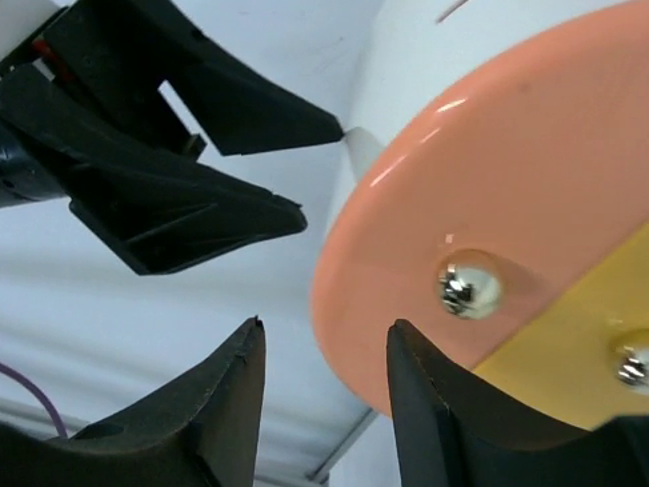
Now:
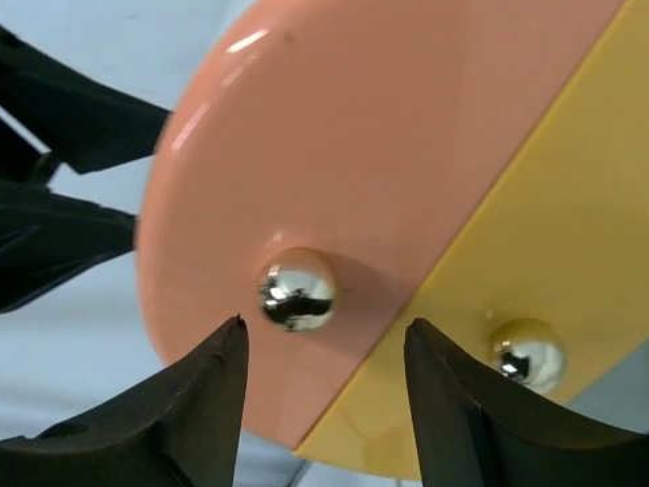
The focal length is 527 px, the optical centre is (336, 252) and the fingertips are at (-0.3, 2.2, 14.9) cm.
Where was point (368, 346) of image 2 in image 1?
[505, 337]
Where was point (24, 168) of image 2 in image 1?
[179, 146]
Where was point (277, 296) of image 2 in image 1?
[455, 288]
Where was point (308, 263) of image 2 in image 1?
[482, 263]
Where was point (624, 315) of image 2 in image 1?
out of view
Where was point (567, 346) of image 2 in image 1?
out of view
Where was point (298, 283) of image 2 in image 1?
[472, 279]
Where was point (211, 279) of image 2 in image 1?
[390, 268]
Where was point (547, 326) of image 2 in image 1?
out of view
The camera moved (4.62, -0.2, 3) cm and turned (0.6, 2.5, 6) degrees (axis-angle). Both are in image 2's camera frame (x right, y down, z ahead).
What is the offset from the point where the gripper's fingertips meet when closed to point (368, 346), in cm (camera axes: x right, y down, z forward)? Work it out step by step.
In image 1: (505, 337)
Lens distortion: small
Corrected for the turn = (505, 337) rotated by (-0.6, -2.5, -6) degrees = (488, 325)
Parallax in x = 488 - 368 = 120 px
Pixels from centre = 488 - 336 = 152 px
Depth = (focal length × move right - pixels from centre × move ahead) / parallax = (527 × 4.62 - 152 × 3) / 120 = (2434.74 - 456) / 120 = 1978.74 / 120 = 16.5 cm
Right of the camera = (x - centre x) × depth / focal length = (368 - 336) × 16.5 / 527 = 1.0 cm
Down from the camera = (y - centre y) × depth / focal length = (346 - 252) × 16.5 / 527 = 2.9 cm
Offset = (right, down, depth) - fingertips = (1.0, 2.9, 16.5) - (-0.3, 2.2, 14.9) = (1.3, 0.7, 1.6) cm
If I closed now, would that point be between the fingertips? maybe
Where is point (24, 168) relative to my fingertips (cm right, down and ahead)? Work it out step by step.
In image 1: (179, 146)
Lens distortion: small
Corrected for the turn = (179, 146) rotated by (-0.6, -2.5, -6) degrees = (144, 169)
Parallax in x = 144 - 24 = 120 px
Pixels from centre = 144 - 336 = -192 px
Depth = (focal length × move right - pixels from centre × move ahead) / parallax = (527 × 4.62 - (-192) × 3) / 120 = (2434.74 - (-576)) / 120 = 3010.74 / 120 = 25.1 cm
Right of the camera ≈ -15.1 cm
Down from the camera ≈ -4.0 cm
Offset = (right, down, depth) - fingertips = (-15.1, -4.0, 25.1) - (-0.3, 2.2, 14.9) = (-14.8, -6.2, 10.2) cm
If I closed now, would that point be between the fingertips? no
